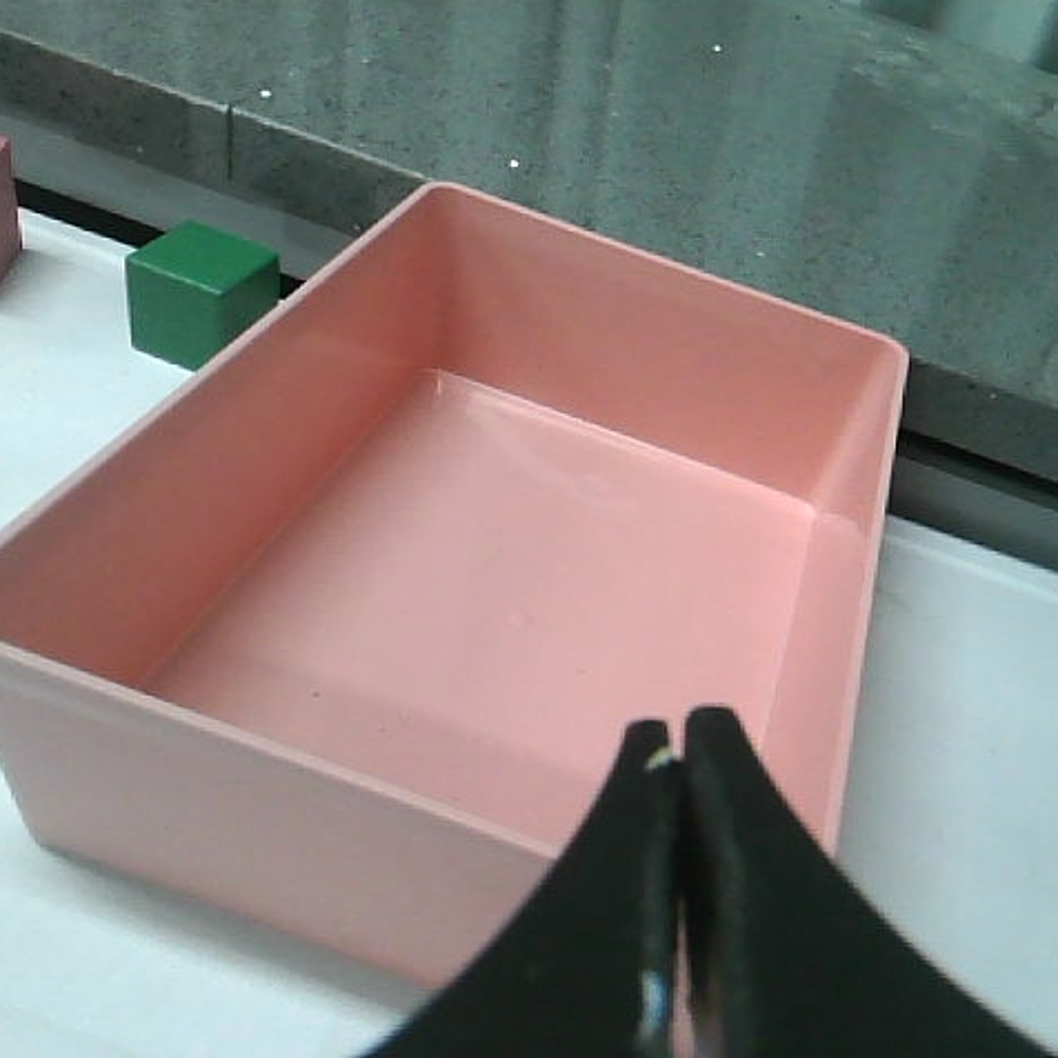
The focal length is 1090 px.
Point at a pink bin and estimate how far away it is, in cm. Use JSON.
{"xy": [534, 485], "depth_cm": 51.8}
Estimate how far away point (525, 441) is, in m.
0.54
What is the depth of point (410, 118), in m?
0.58
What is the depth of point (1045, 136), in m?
0.86
